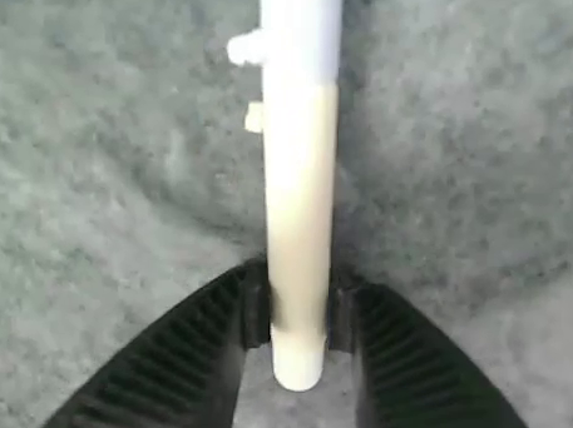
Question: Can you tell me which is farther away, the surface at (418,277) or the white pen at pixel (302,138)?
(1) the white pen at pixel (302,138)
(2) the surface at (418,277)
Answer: 2

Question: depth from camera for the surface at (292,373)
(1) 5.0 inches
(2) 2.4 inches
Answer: 1

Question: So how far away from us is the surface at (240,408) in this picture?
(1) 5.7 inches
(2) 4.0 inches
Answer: 1

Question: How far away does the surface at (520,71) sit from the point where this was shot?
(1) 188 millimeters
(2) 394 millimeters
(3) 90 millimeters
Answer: 3

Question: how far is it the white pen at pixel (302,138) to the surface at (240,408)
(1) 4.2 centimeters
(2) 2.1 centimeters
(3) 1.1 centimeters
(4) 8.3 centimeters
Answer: 4

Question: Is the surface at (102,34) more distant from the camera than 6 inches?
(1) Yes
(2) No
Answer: 2

